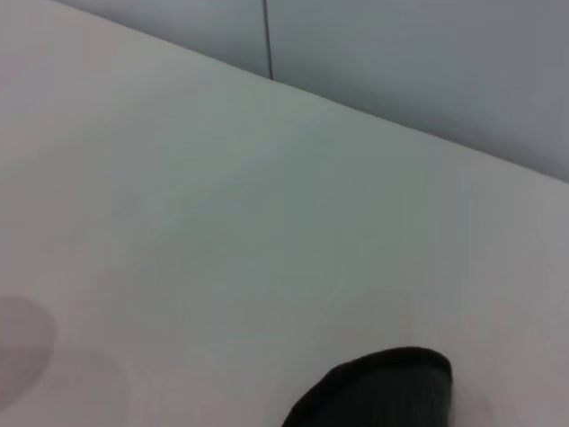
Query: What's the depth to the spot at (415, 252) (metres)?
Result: 0.323 m
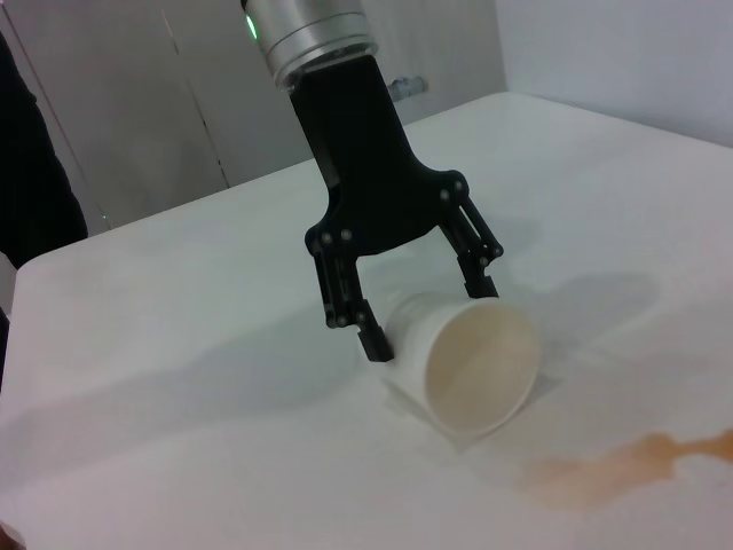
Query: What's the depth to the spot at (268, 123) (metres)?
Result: 2.208 m
